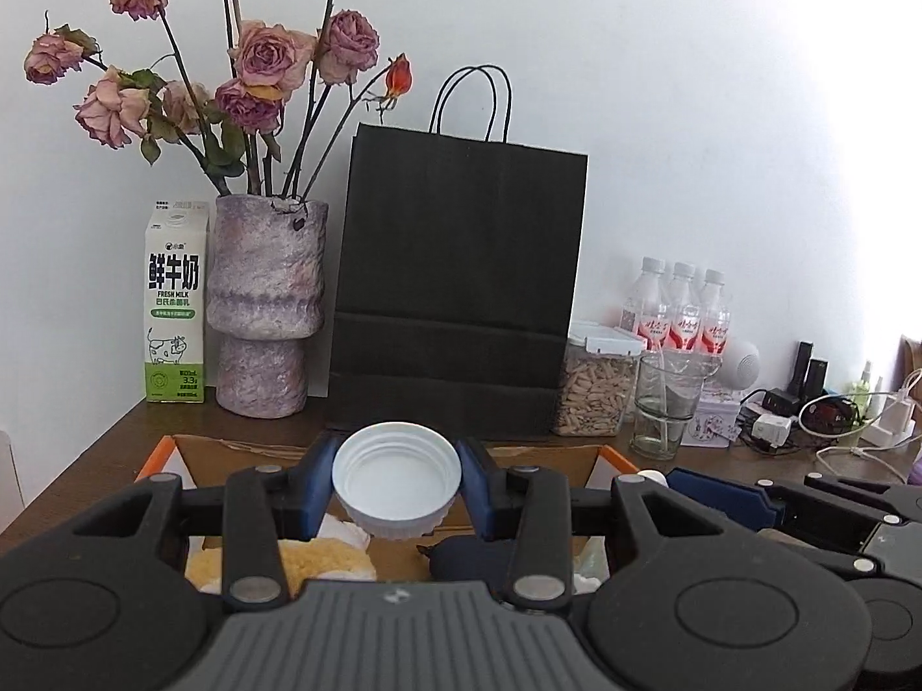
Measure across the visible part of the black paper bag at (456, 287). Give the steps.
Actual size ≈ 24.8 cm
Opposite edges: (338, 275), (571, 299)
Size in pixels = √((571 - 338)² + (299 - 275)²) = 234 px
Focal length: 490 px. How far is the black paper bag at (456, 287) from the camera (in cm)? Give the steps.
Distance from the camera = focal length · actual size / size in pixels = 490 · 24.8 / 234 = 51.9 cm
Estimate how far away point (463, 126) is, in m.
0.56
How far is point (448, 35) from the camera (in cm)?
54.4
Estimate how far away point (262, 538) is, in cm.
7.3
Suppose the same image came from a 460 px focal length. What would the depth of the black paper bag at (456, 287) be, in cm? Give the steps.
Distance from the camera = focal length · actual size / size in pixels = 460 · 24.8 / 234 = 48.8 cm
